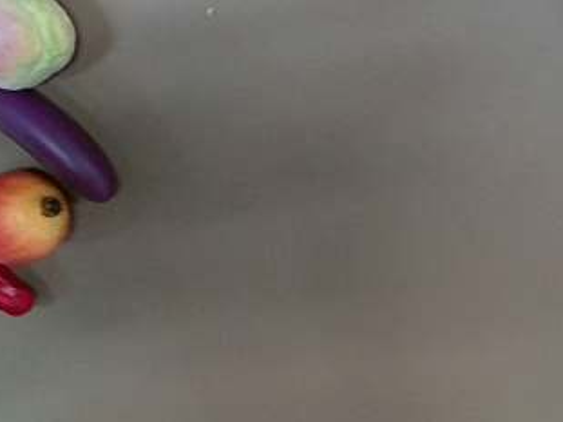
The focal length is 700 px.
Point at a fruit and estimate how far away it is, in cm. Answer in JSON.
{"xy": [11, 33], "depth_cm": 48.7}
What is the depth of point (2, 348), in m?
0.70
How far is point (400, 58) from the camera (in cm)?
51.1
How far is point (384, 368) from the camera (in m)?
0.63
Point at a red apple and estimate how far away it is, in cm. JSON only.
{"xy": [15, 220], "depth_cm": 55.0}
